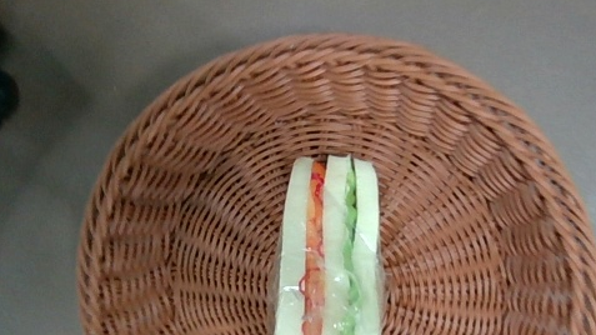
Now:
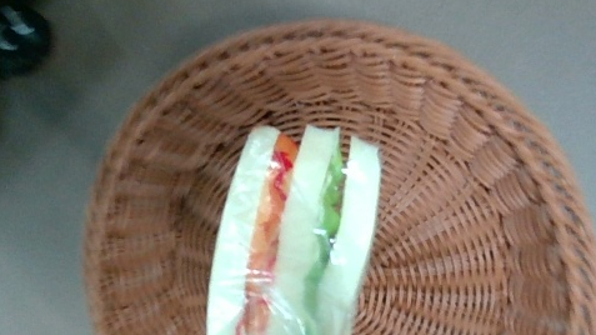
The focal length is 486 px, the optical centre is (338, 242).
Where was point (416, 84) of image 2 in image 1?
[392, 85]
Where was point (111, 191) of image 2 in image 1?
[103, 233]
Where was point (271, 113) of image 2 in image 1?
[251, 134]
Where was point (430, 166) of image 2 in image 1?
[413, 164]
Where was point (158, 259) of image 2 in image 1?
[156, 296]
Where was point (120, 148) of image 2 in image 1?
[108, 188]
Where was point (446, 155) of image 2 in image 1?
[427, 151]
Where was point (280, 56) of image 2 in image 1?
[256, 76]
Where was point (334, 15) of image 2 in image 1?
[298, 33]
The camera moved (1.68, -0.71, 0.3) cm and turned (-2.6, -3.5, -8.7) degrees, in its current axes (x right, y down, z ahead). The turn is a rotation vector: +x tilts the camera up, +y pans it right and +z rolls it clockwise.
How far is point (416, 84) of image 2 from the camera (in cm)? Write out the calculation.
Match in image 1: (392, 85)
Lens distortion: small
With the camera's turn undone = (392, 85) rotated by (2.6, 3.5, 8.7) degrees = (449, 71)
Shift in x = 449 - 416 = 33 px
Pixels from centre = 449 - 338 = 111 px
Depth = (focal length * move right - pixels from centre * move ahead) / shift = (486 * 1.68 - 111 * 0.3) / 33 = (816.48 - 33.3) / 33 = 783.18 / 33 = 23.7 cm
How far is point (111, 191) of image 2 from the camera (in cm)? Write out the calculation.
Match in image 1: (103, 233)
Lens distortion: small
With the camera's turn undone = (103, 233) rotated by (2.6, 3.5, 8.7) degrees = (143, 179)
Shift in x = 143 - 111 = 32 px
Pixels from centre = 143 - 338 = -195 px
Depth = (focal length * move right - pixels from centre * move ahead) / shift = (486 * 1.68 - (-195) * 0.3) / 32 = (816.48 - (-58.5)) / 32 = 874.98 / 32 = 27.3 cm
